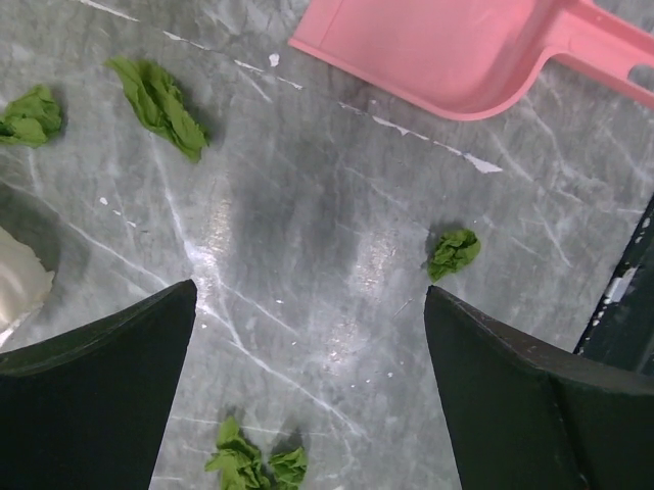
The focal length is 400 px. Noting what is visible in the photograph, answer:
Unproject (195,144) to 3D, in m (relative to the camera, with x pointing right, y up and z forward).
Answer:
(-0.071, 0.056, 0.217)

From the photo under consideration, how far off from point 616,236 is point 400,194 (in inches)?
5.92

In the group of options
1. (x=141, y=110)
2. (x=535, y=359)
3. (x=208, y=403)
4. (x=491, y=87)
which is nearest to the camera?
(x=535, y=359)

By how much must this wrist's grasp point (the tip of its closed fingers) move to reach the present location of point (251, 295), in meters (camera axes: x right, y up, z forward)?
(-0.040, -0.012, 0.101)

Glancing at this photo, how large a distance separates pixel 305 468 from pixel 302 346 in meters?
0.087

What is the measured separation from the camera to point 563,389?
6.3 centimetres

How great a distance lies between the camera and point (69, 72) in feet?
0.715

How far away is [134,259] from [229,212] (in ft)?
0.211

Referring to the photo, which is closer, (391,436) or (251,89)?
(251,89)

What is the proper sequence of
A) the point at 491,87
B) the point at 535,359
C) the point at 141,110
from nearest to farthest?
the point at 535,359 → the point at 141,110 → the point at 491,87

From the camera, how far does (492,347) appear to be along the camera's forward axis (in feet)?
0.295

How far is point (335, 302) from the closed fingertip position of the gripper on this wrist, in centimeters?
10.8

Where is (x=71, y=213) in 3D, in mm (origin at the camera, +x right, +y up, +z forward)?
(-149, 20, 232)

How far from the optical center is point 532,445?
7.2 cm

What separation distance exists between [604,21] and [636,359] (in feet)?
0.730

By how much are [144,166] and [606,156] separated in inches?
11.19

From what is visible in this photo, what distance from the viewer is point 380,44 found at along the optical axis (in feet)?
0.743

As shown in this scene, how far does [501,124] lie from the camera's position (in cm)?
24.2

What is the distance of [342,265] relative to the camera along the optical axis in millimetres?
251

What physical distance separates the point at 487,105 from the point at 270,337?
189 mm

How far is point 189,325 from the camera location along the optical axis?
5.73 inches

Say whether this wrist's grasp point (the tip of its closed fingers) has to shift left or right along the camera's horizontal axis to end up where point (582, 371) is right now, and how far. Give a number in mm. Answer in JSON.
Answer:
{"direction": "right", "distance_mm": 55}

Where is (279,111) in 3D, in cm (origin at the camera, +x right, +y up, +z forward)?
(-2.7, 7.8, 23.1)

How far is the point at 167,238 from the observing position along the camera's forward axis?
239 mm

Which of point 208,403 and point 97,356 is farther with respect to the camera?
point 208,403

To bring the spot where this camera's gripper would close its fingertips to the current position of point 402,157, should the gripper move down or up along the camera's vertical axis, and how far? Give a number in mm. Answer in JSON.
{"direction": "up", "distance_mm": 72}

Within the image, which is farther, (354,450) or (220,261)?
(354,450)
